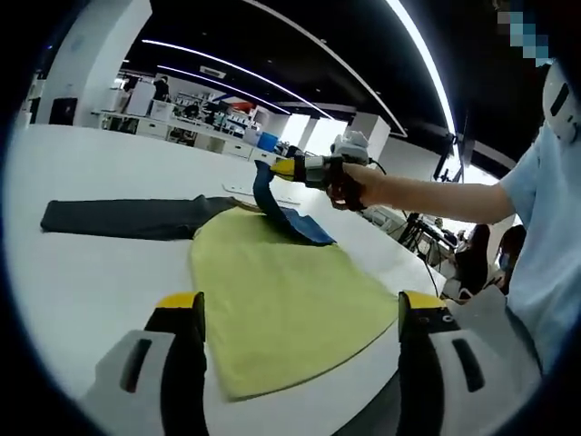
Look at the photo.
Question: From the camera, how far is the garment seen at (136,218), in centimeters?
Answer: It's about 23.6 cm away.

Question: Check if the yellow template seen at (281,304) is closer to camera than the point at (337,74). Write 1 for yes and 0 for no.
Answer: 1

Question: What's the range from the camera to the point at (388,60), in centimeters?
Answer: It's 198.7 cm away.

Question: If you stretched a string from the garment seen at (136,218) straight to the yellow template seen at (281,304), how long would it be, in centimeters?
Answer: About 27.6 cm apart.

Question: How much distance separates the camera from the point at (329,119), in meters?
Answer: Looks like 5.254 m.

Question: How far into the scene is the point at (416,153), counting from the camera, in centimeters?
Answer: The depth is 419.3 cm.

